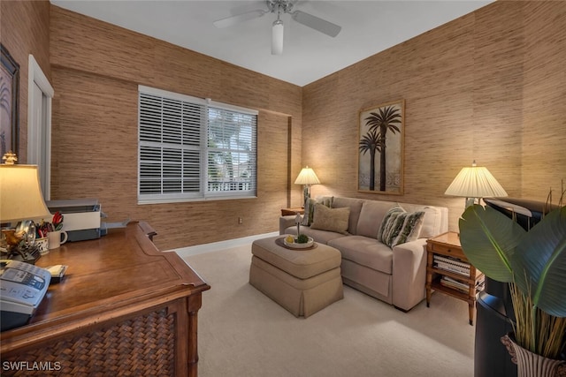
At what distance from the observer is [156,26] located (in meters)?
3.06

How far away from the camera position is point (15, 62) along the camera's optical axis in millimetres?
1651

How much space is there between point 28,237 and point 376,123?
3.80 m

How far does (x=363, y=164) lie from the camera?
3.80 m

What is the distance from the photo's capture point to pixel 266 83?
4.48 m

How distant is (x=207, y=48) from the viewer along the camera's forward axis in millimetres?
3547

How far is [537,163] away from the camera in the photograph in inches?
87.0

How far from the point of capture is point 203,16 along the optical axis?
2.82 m

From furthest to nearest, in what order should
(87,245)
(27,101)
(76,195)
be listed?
(76,195), (27,101), (87,245)

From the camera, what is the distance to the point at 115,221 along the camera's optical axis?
318 cm

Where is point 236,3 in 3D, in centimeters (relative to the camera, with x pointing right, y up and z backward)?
(-50, 201, -259)

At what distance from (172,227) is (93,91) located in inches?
80.2

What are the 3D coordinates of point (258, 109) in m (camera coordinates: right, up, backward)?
(-0.45, 1.46, -4.45)

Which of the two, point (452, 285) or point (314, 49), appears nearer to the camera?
point (452, 285)

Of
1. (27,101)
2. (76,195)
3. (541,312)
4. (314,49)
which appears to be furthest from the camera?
(314,49)

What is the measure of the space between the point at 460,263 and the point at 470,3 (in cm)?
271

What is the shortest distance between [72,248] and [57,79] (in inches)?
102

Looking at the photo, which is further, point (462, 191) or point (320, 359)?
point (462, 191)

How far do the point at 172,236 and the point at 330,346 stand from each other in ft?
9.01

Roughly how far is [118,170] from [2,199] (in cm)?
255

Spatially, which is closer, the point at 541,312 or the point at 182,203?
the point at 541,312

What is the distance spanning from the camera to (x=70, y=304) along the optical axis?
2.67ft

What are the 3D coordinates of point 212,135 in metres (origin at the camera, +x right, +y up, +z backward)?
(-1.19, 0.90, -4.07)
